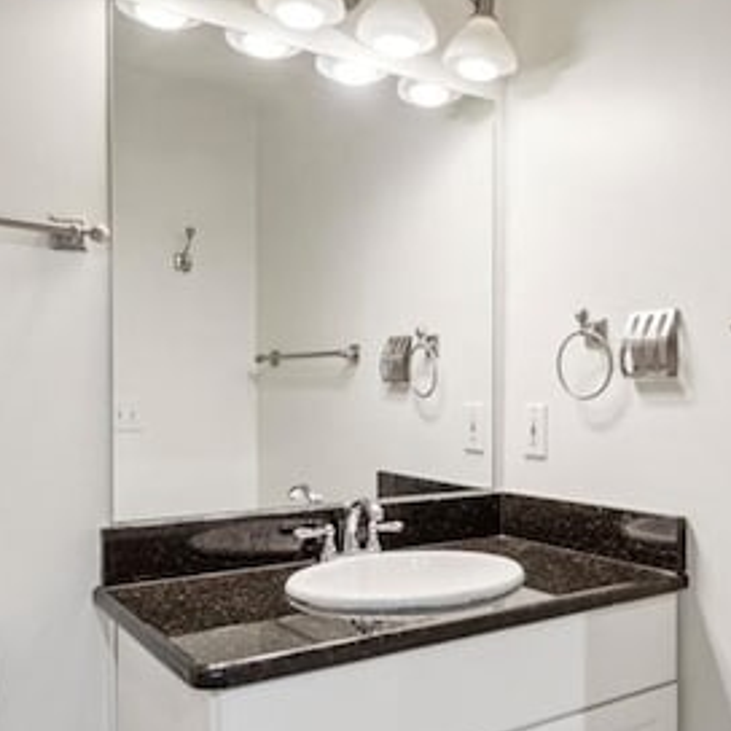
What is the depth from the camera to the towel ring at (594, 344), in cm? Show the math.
Edges: (585, 307), (585, 402)
True size across the line of sight ≈ 20.0 cm
Apparent size = 402 - 307 = 95 px
Focal length ≈ 810 px
Depth = focal length × true size / apparent size = 810 × 20.0 / 95 = 170.5 cm
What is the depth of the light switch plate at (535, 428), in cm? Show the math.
Edges: (535, 402), (534, 460)
True size across the line of sight ≈ 13.3 cm
Apparent size = √((535 - 534)² + (460 - 402)²) = 58 px
Depth = focal length × true size / apparent size = 810 × 13.3 / 58 = 185.7 cm
